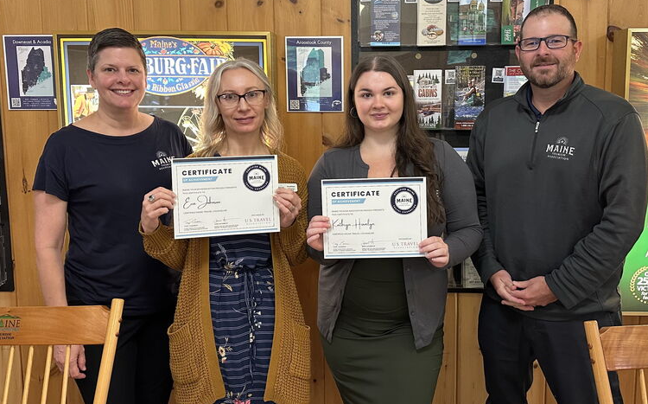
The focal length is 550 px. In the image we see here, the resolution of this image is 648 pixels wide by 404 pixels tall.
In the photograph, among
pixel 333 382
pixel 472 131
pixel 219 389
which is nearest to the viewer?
pixel 219 389

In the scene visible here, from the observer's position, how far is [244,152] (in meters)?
1.81

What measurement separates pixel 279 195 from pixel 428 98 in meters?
0.92

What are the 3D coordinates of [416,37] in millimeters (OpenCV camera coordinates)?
(380, -678, 2247)

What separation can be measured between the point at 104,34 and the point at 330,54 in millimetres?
892

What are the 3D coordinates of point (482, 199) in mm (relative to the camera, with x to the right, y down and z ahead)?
(579, -9, 1989)

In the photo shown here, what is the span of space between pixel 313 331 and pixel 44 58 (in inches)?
64.8

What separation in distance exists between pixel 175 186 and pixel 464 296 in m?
1.39

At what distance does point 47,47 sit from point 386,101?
151 centimetres

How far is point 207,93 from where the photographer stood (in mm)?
1796

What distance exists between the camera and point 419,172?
1754 mm

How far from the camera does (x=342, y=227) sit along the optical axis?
1.68 m

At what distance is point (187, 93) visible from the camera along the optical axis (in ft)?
7.30

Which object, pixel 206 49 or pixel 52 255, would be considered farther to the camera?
pixel 206 49

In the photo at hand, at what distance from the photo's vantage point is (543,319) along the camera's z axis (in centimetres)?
184

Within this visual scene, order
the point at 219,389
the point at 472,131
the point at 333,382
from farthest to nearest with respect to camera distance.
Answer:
the point at 333,382 > the point at 472,131 > the point at 219,389

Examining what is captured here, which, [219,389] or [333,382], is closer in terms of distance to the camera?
[219,389]

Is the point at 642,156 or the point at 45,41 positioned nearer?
the point at 642,156

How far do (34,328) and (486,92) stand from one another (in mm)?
1832

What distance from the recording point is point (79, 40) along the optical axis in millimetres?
2184

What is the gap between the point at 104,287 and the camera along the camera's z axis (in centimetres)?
181

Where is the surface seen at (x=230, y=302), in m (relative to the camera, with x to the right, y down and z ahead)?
(-0.29, 0.31, 1.70)

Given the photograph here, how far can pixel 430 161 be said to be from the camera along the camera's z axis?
5.77ft
